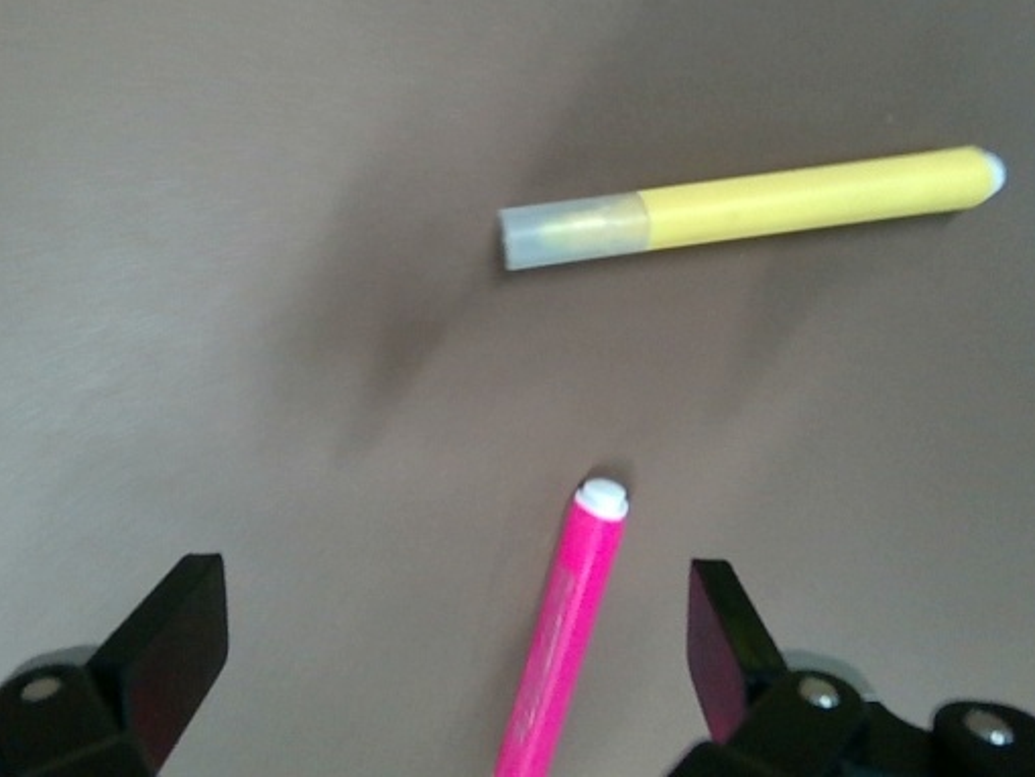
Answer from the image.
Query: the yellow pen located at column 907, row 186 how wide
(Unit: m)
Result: ~0.015 m
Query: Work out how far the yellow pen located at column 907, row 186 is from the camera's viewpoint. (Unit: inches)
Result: ~7.9 in
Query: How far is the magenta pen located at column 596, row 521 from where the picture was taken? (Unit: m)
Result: ~0.214 m
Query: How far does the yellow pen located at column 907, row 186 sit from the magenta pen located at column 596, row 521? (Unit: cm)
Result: ~12.0 cm
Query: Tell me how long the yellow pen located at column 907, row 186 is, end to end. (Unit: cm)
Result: ~13.2 cm
